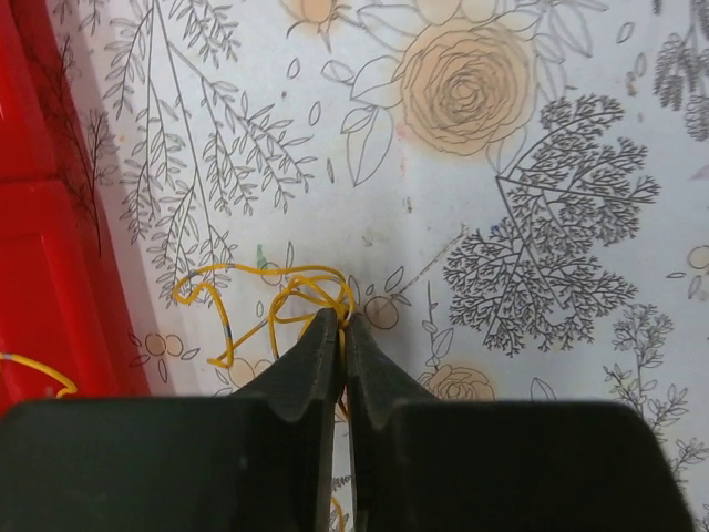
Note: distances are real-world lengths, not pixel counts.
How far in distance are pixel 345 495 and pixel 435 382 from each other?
2.49 inches

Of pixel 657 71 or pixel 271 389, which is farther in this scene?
pixel 657 71

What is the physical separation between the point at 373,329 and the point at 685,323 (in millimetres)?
102

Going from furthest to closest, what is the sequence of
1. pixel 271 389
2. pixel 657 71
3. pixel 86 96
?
1. pixel 86 96
2. pixel 657 71
3. pixel 271 389

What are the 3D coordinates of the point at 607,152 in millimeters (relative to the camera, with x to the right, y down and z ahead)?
(80, -36, 131)

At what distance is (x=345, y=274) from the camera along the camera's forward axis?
0.503 feet

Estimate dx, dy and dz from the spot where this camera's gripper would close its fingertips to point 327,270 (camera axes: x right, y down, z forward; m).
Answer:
(-0.005, -0.018, 0.004)

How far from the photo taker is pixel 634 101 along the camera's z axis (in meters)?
0.127

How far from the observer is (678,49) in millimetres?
122

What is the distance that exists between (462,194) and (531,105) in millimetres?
33

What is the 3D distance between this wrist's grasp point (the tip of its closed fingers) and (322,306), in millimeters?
12

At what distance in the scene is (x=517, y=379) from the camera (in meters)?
0.153

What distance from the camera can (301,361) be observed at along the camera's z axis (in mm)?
97

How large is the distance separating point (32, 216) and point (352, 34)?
11.1 centimetres

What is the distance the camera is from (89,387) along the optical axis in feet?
0.462

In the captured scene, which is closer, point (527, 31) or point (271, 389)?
point (271, 389)

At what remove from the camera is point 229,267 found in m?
0.160

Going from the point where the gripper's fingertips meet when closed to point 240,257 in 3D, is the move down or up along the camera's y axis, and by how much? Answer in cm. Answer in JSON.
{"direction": "up", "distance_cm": 2.2}

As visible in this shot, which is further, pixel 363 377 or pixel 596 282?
pixel 596 282

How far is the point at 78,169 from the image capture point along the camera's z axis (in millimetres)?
160

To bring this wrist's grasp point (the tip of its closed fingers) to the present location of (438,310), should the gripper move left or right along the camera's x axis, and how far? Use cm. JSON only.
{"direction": "right", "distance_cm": 3.3}

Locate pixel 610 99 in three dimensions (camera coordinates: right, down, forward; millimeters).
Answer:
(79, -51, 127)

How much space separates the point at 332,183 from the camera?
146 mm

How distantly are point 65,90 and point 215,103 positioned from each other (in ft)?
0.186

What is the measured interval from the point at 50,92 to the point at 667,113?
0.667 ft

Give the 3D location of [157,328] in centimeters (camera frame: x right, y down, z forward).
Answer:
(-7.4, 2.3, 17.1)

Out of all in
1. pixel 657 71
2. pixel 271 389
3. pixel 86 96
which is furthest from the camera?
pixel 86 96
